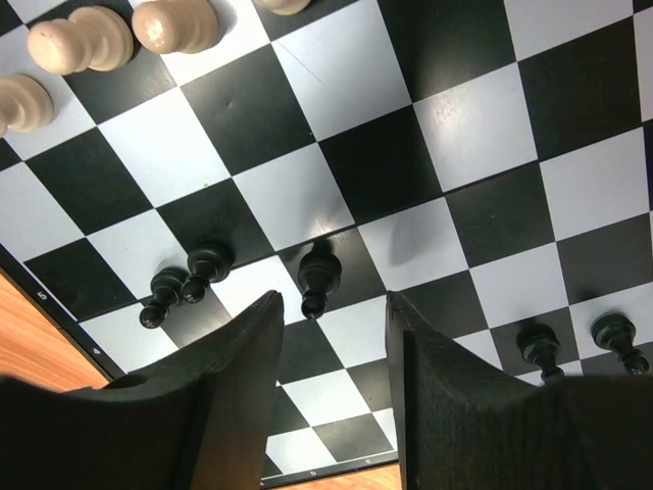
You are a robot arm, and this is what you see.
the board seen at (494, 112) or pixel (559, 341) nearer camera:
board seen at (494, 112)
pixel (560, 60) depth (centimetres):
12.0
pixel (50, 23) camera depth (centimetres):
10.5
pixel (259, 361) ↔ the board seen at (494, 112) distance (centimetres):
9.8
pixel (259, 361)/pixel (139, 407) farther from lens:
pixel (259, 361)
